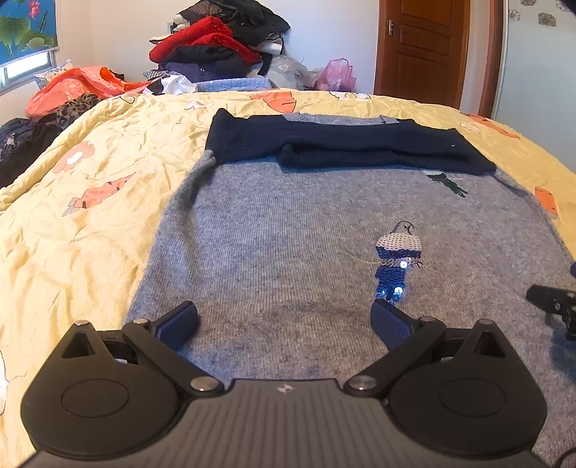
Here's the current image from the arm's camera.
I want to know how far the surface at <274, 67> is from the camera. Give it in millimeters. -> 1552 mm
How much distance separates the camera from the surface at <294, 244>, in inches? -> 7 in
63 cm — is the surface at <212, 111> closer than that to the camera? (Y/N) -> Y
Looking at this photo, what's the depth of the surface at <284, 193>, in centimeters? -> 23 cm
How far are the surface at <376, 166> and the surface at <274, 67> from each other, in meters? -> 1.68 m
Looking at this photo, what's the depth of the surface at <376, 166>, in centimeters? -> 28 cm
